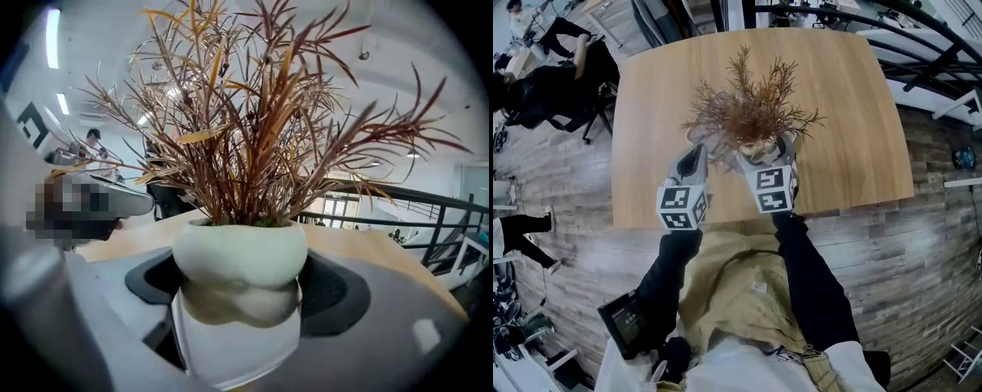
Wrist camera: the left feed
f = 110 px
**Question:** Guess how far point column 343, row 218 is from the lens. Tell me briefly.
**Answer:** Point column 343, row 218 has a depth from the camera of 59.4 centimetres.

